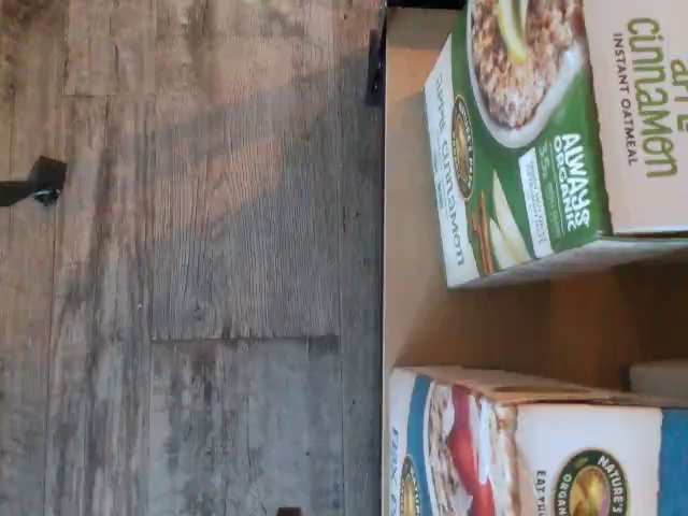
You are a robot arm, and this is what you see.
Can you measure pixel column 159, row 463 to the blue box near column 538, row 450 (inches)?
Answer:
around 13.0in
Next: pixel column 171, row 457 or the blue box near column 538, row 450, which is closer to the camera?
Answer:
the blue box near column 538, row 450
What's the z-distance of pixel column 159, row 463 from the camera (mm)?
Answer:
around 447mm
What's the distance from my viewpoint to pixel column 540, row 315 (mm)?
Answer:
around 370mm
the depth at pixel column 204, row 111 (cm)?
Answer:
around 47.7cm
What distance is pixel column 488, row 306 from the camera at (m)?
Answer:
around 0.371m
